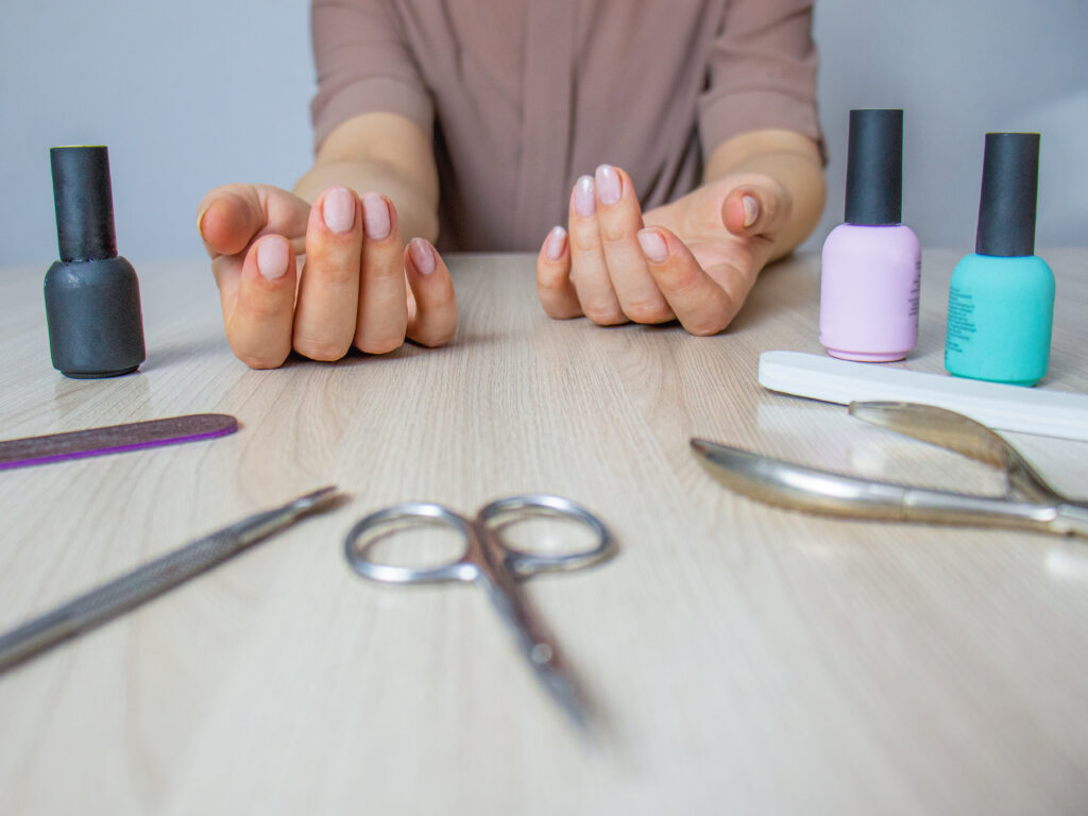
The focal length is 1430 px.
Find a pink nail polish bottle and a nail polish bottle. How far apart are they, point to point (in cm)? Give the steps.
Pink nail polish bottle: at (871, 252), depth ~ 42.2 cm
Nail polish bottle: at (1003, 274), depth ~ 39.8 cm
Offset across the image ~ 3.3 cm
Depth offset = 42.2 - 39.8 = 2.4 cm
Straight-line distance = sqrt(offset across the image**2 + depth offset**2) = sqrt(3.3**2 + 2.4**2) = 4.1 cm
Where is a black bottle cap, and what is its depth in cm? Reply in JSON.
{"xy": [1008, 194], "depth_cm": 39.6}
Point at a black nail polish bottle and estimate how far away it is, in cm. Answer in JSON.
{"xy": [89, 274], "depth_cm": 42.1}
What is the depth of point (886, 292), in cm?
42.6
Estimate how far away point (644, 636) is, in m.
0.287
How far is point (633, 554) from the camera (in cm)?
31.3
